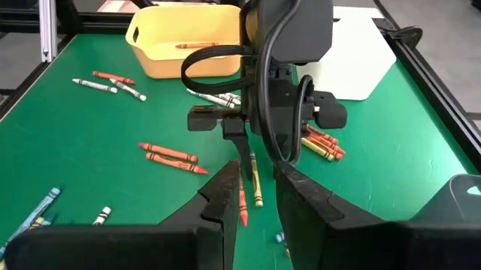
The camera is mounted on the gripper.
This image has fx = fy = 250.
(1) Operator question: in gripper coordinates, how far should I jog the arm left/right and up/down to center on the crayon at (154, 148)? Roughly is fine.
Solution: 0.13 meters to the left, then 0.09 meters down.
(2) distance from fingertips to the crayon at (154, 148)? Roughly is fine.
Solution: ~0.27 meters.
